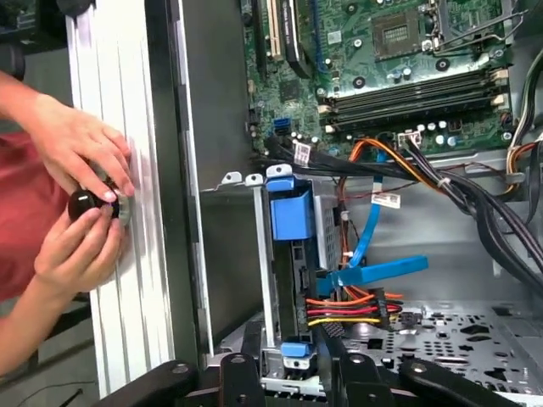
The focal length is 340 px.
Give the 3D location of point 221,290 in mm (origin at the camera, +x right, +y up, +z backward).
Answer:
(-40, -69, -278)

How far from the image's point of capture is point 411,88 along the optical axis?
309 mm

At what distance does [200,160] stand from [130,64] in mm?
317

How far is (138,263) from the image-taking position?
464 millimetres

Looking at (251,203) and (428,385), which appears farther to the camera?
(251,203)

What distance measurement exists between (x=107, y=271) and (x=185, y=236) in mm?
281

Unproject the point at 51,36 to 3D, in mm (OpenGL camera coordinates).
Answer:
(-1079, 844, -1647)

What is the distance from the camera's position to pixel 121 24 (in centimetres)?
46.9

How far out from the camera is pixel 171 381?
0.324 feet

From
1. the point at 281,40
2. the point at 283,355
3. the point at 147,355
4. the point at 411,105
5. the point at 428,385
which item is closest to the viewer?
the point at 428,385

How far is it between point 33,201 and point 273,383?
2.093ft

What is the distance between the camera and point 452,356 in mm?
231

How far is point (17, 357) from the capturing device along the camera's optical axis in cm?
54.2

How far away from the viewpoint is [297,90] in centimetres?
35.6

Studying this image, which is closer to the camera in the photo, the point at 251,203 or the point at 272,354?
the point at 272,354

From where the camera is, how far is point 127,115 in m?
0.47

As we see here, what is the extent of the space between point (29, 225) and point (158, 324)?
37.2cm

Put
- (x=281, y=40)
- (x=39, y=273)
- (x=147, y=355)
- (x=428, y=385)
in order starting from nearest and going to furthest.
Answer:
(x=428, y=385), (x=281, y=40), (x=39, y=273), (x=147, y=355)

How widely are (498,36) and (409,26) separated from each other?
0.244 ft

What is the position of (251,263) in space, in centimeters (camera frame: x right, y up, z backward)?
(-1.9, -5.8, -35.0)

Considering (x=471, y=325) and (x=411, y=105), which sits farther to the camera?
(x=411, y=105)

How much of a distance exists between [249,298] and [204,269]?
0.12 m

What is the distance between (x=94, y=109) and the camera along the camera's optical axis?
48.9 cm
